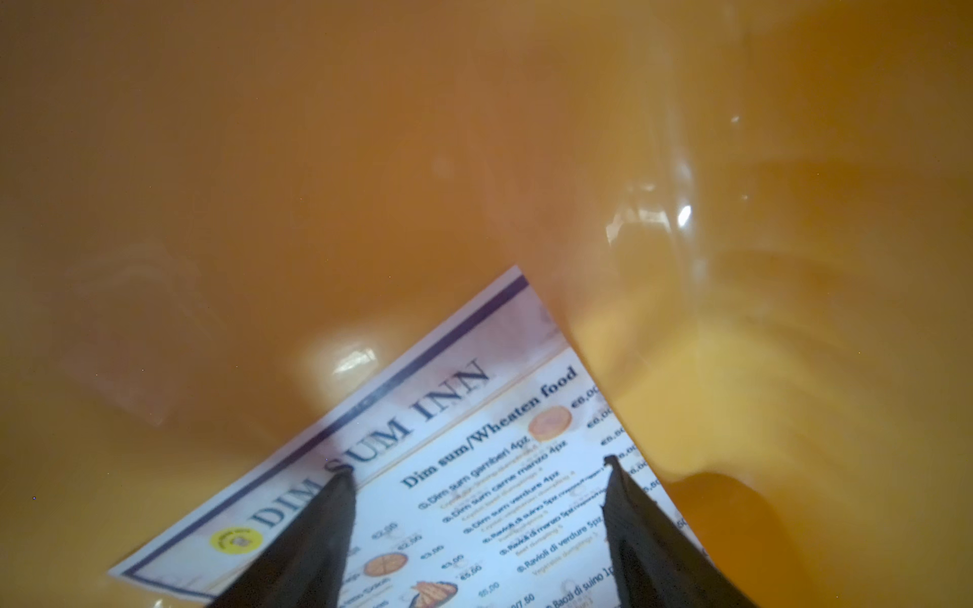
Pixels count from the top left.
Q1. Give the horizontal offset in the image from the fingertips to the yellow tray located at (x=264, y=157). Reply in plain English.
A1. Looks like 3.7 cm to the left.

Q2. Up or down in my own frame, to aim at the white DIM SUM INN menu located at (x=459, y=405)? Reply in plain English.
A2. It's up.

Q3. What's the remaining forward stroke to the white DIM SUM INN menu located at (x=459, y=405)? Reply in plain English.
A3. 1.0 cm in the pointing direction.

Q4. How far does the white DIM SUM INN menu located at (x=459, y=405) sit to either side of the jaws? Reply in plain English.
A4. It comes to 0.6 cm to the left.

